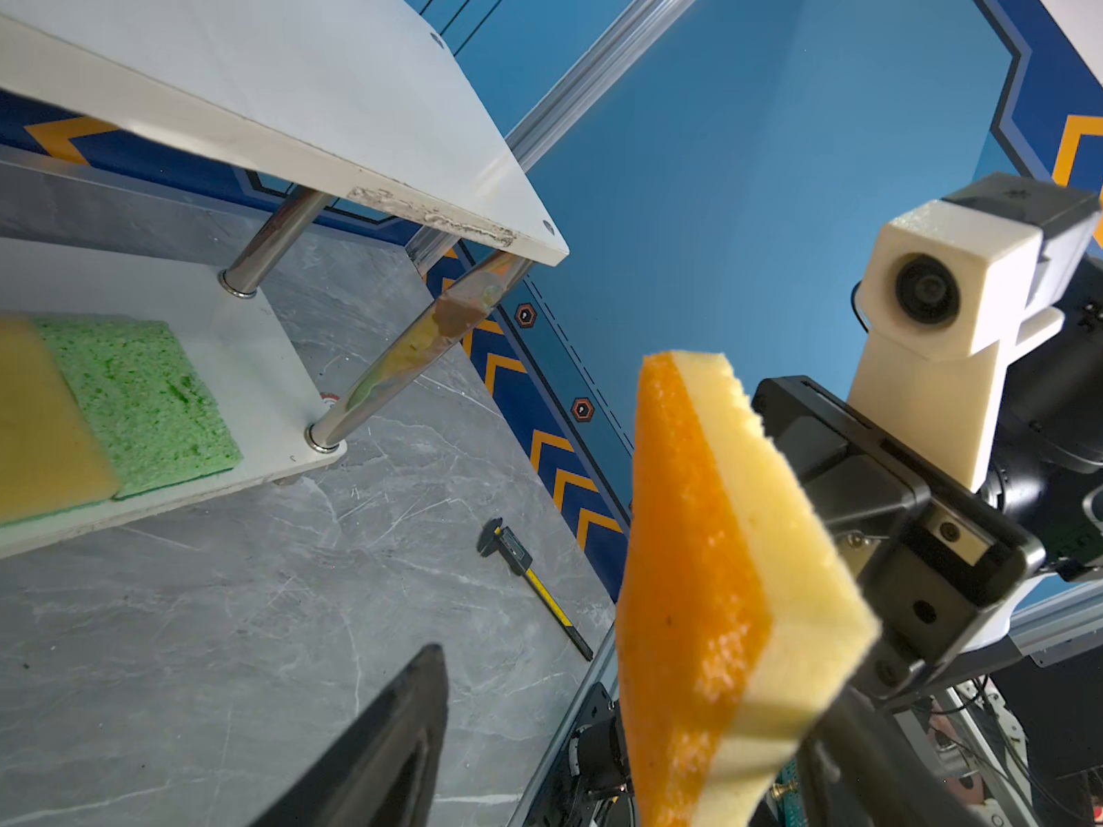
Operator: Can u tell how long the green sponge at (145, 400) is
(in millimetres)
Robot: 118 millimetres
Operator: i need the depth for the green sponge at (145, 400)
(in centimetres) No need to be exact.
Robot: 31 centimetres
